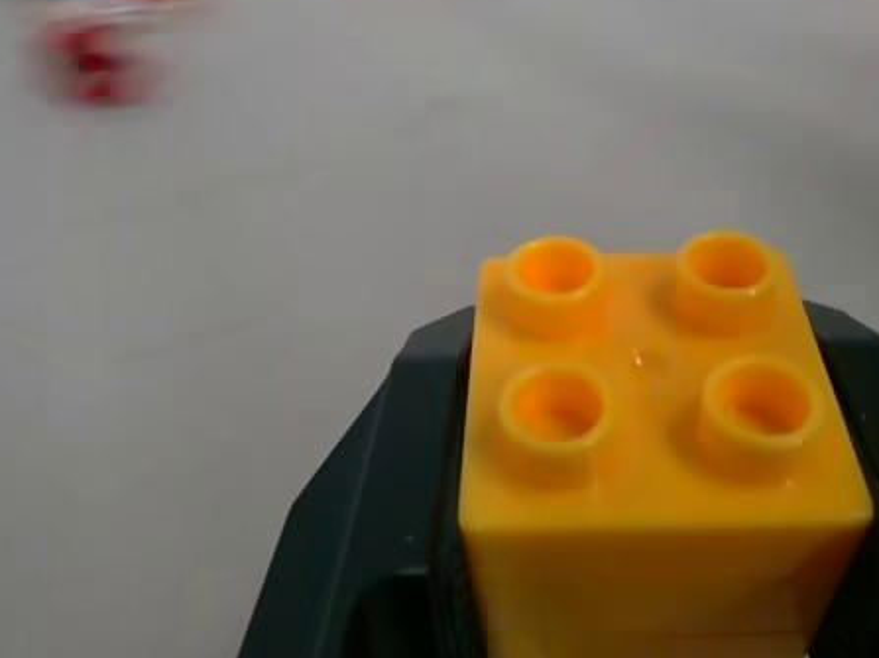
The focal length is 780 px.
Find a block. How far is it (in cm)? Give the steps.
Position in the image: (665, 511)
Edge pixels: (463, 476), (857, 464)
Apparent size = √((857 - 463)² + (476 - 464)²) = 394 px
Real size ≈ 3.2 cm
Distance from the camera = focal length · real size / apparent size = 780 · 3.2 / 394 = 6.3 cm
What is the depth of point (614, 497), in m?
0.060
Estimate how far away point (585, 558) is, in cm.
6.1
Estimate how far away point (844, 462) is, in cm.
6.3
